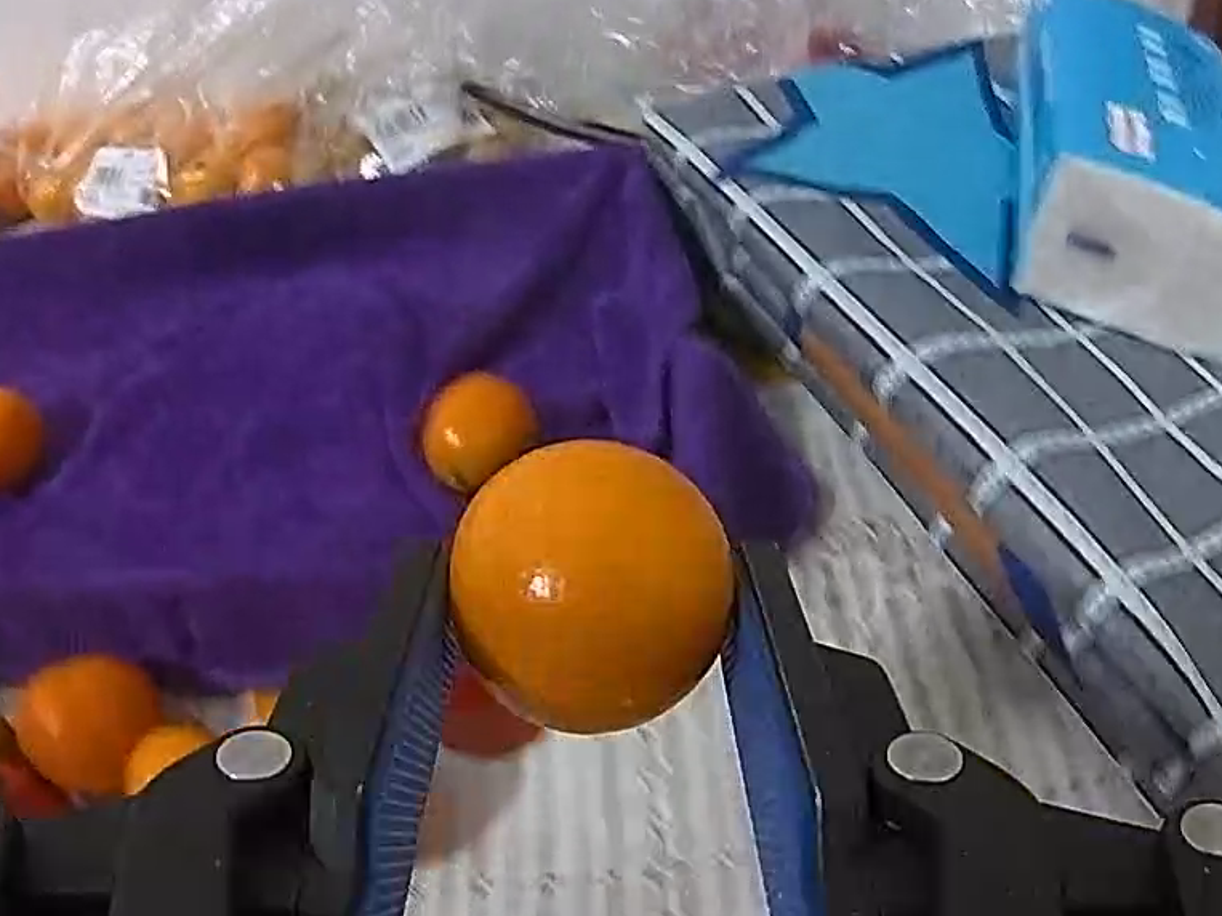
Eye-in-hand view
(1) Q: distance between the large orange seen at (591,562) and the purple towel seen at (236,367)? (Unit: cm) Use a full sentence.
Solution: The purple towel seen at (236,367) lies at a distance from the large orange seen at (591,562) of about 28.8 centimetres.
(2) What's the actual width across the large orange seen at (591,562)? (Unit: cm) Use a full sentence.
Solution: To fit around the large orange seen at (591,562), the fingers should spread 3.1 centimetres.
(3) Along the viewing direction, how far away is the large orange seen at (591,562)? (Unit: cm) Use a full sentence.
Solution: In this image, the depth of the large orange seen at (591,562) is roughly 10.1 centimetres.
